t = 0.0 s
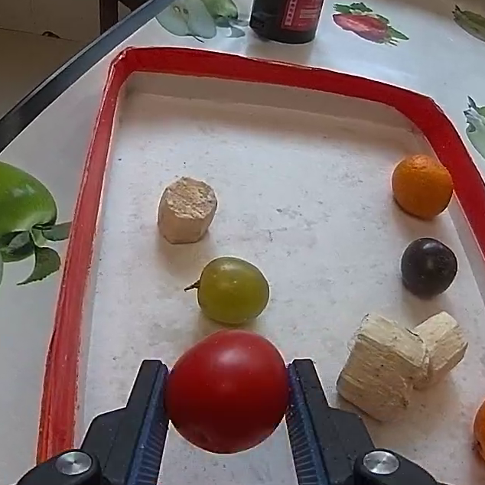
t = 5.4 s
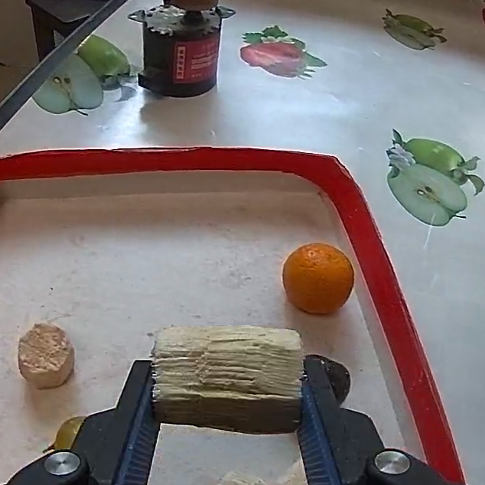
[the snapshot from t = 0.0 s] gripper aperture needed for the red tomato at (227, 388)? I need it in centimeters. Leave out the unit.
3.2
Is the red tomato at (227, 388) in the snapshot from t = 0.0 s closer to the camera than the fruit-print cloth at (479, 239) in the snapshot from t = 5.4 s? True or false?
True
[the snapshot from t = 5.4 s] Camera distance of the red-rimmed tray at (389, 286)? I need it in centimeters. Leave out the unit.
22.0
